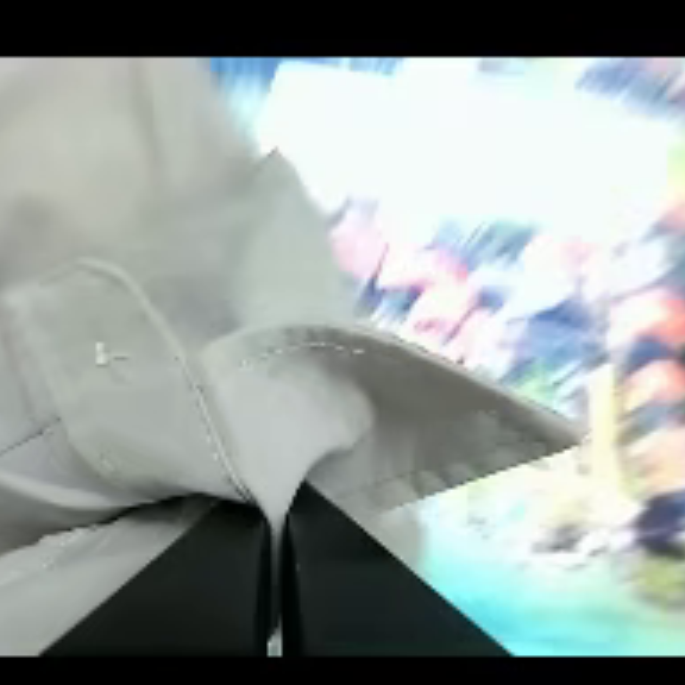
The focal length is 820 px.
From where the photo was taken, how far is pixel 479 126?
1.335ft

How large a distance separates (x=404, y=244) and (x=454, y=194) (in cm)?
3.4

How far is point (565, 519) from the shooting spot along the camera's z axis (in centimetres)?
39.5

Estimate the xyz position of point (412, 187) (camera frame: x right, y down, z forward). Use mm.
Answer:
(33, -74, 401)

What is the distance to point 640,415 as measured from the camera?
0.400m

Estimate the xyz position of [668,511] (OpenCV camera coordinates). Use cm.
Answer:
(15.3, 8.0, 39.8)

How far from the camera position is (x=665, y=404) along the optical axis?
0.401 meters

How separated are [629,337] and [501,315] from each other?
0.061 m

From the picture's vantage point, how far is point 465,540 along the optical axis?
0.391 meters

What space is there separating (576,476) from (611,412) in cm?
3.5

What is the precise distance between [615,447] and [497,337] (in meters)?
0.076

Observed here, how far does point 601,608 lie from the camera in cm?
39.2

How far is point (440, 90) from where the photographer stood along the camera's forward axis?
1.338 ft

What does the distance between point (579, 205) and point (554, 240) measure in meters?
0.021

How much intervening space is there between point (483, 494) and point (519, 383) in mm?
55

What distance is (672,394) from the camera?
40.2 centimetres

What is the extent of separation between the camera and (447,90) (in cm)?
40.8

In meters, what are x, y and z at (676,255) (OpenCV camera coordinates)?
(0.156, -0.040, 0.406)
